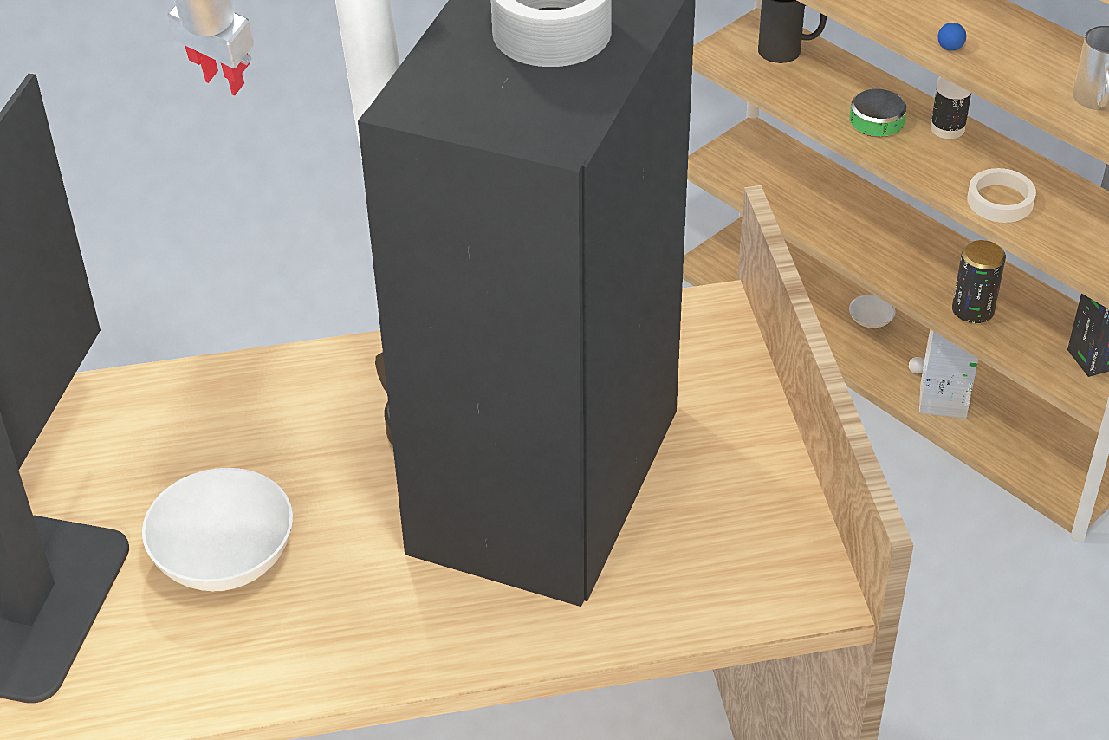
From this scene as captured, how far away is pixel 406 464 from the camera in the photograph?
6.064ft

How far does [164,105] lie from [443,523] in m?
2.118

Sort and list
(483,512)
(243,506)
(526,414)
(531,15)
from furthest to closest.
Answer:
(243,506) → (483,512) → (526,414) → (531,15)

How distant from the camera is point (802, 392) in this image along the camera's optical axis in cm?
203.1

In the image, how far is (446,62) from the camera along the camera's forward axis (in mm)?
1616

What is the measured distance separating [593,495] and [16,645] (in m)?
0.591

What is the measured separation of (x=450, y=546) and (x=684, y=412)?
0.335 m

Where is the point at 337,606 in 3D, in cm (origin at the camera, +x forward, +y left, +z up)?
(190.6, 21.9, -23.8)

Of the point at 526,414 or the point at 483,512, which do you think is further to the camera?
the point at 483,512

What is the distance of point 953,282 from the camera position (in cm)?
301.0

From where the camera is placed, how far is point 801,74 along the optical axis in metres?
3.028

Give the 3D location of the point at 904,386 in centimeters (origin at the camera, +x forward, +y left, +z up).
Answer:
(316.5, -58.6, -2.8)

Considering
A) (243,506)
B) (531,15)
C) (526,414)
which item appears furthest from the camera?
(243,506)

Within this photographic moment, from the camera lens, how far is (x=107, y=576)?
192.4 cm

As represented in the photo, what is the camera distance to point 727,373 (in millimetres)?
2134

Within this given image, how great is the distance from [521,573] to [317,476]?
0.897ft

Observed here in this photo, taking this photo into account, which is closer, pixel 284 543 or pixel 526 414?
pixel 526 414

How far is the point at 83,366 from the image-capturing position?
3251mm

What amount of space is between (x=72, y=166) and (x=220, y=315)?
21.47 inches

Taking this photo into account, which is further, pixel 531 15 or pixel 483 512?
pixel 483 512

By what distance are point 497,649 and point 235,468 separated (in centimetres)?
34.3

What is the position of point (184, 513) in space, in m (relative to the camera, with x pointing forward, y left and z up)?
(1.966, 0.385, -0.149)

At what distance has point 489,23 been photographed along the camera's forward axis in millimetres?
1657
